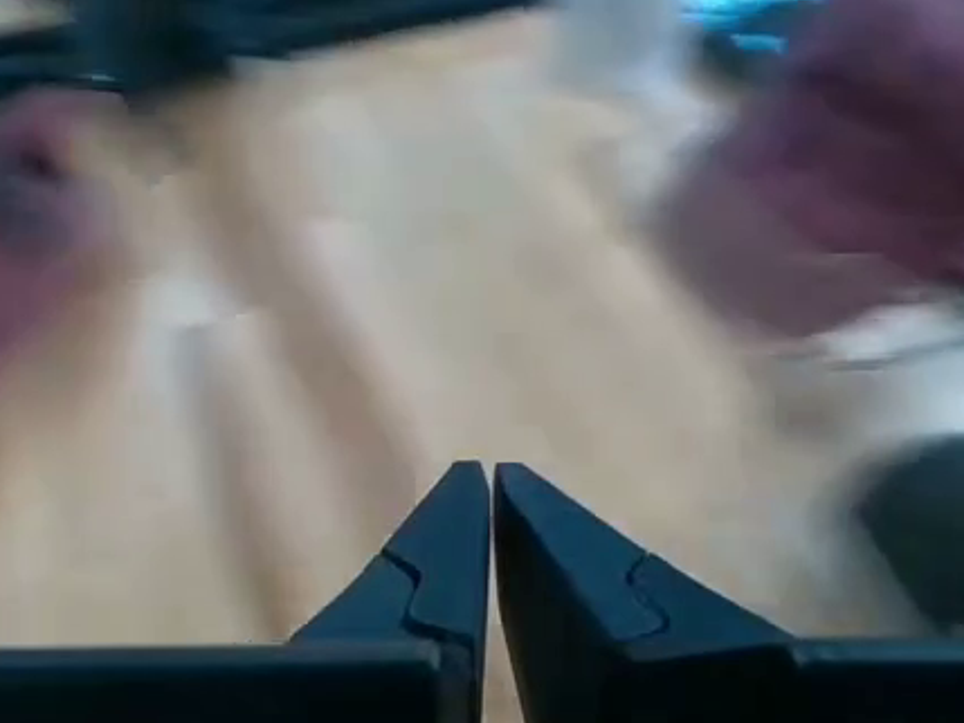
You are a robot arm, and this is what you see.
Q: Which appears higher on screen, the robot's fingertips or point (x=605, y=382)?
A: point (x=605, y=382)
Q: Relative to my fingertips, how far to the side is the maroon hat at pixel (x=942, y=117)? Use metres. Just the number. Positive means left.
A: -0.196
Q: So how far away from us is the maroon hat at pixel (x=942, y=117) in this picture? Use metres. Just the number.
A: 0.290
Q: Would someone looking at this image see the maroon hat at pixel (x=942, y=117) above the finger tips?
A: yes
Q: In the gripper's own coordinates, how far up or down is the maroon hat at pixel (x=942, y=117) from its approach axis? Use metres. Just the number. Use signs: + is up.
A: +0.046
